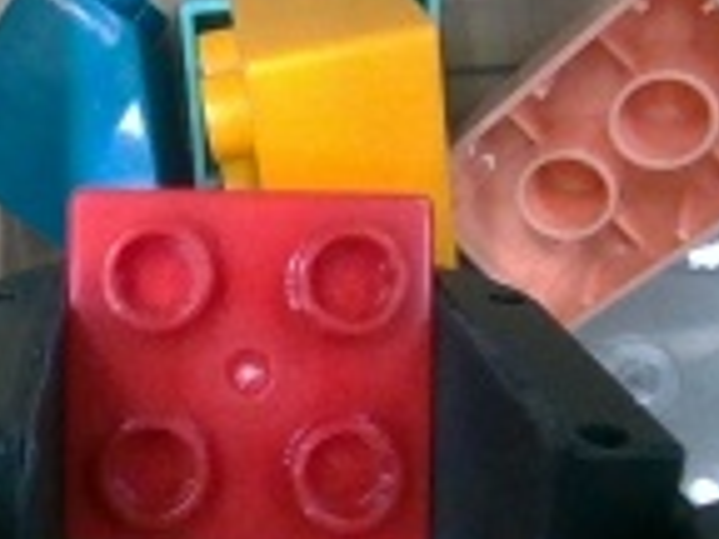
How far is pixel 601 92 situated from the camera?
15.2 centimetres

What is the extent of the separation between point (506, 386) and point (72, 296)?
0.122ft

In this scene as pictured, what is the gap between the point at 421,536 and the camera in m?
0.10

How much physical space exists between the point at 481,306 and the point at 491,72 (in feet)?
0.29

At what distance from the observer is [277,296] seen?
95mm

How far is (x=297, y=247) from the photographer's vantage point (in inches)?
3.71

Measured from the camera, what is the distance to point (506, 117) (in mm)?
155

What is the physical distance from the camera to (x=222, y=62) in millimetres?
113

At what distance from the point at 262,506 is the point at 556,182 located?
0.258ft

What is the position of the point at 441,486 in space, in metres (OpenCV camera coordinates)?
(0.007, 0.019, 0.096)

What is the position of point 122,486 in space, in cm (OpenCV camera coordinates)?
(-2.1, 1.9, 9.3)

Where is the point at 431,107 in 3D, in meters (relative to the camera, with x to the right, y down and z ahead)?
(0.007, -0.016, 0.112)

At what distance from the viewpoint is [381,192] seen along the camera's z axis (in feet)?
0.31

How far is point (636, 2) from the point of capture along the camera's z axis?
0.477 ft

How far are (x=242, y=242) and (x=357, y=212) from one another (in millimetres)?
10

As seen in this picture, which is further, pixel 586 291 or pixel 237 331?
pixel 586 291

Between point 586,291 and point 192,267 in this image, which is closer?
point 192,267

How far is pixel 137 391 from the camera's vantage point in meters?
0.09

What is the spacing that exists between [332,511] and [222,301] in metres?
0.02
